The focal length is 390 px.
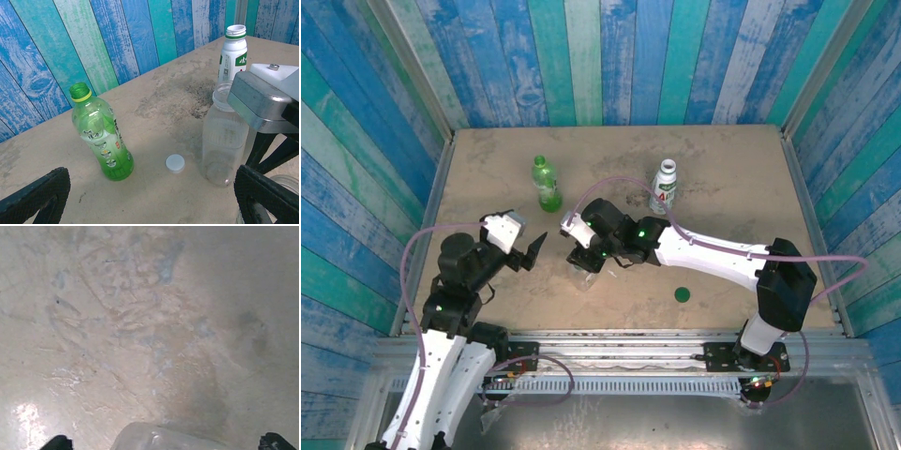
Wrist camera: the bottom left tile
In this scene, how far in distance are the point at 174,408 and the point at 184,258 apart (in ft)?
0.342

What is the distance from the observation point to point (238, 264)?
0.263 meters

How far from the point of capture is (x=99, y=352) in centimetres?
26.1

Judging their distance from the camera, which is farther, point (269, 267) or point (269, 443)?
point (269, 267)

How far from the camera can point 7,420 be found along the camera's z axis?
25.9cm

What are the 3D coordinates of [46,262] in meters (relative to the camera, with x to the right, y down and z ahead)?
(-0.076, -0.056, 0.284)

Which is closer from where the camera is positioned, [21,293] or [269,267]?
[269,267]

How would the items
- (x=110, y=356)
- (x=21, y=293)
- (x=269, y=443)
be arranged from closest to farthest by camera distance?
(x=269, y=443)
(x=110, y=356)
(x=21, y=293)

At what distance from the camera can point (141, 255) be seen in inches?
10.82

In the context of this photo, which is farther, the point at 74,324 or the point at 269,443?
the point at 74,324

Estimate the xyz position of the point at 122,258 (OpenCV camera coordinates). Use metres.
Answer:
(-0.019, -0.058, 0.277)

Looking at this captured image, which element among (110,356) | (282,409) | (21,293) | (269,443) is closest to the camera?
(269,443)

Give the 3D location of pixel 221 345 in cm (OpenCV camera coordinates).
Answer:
(4.7, 0.5, 25.1)

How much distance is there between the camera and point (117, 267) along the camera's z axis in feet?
0.903

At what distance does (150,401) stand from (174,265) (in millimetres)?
95

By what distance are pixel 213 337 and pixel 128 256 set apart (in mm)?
85

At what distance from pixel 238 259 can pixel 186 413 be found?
0.111 m

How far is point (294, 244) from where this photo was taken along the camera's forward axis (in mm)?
261

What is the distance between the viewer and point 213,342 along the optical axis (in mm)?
252

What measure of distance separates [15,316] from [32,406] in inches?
2.57

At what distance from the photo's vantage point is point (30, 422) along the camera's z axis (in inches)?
10.07

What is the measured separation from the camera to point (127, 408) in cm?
25.0
